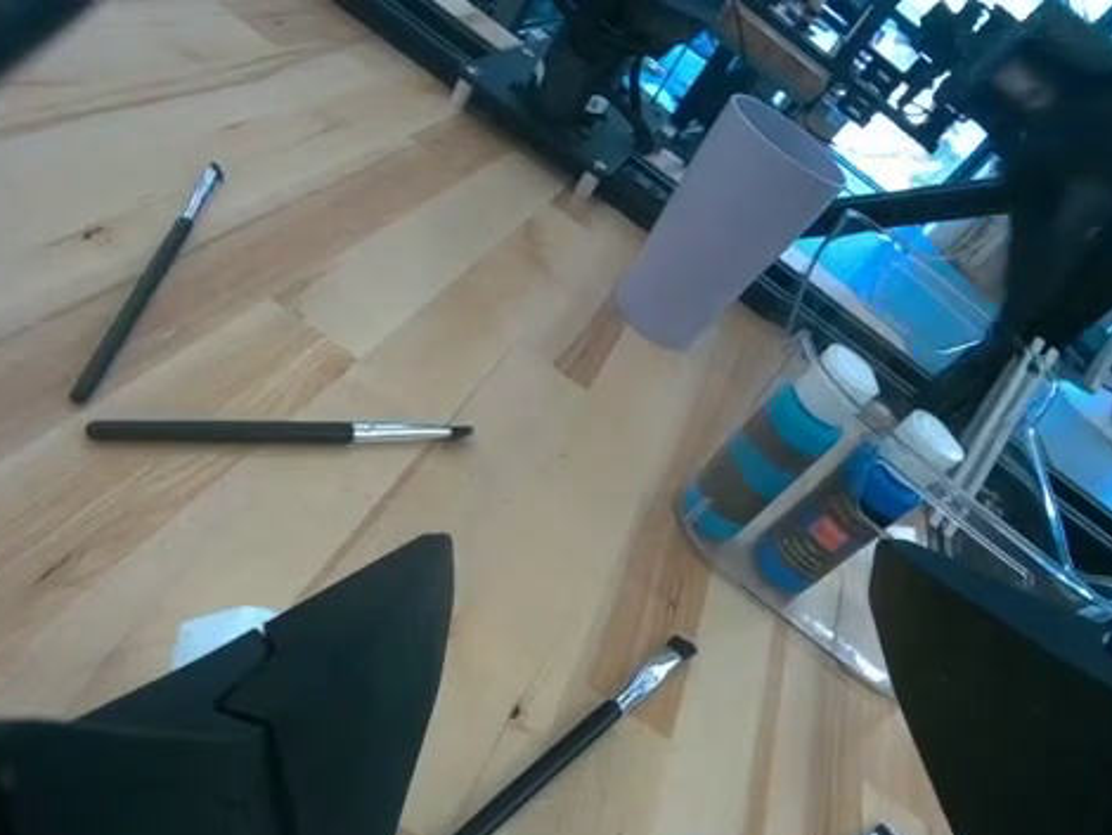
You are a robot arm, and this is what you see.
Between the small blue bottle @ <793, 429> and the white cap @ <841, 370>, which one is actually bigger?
The small blue bottle.
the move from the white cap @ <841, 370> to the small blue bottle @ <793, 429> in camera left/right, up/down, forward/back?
0.016m left; 0.023m down; 0.010m forward.
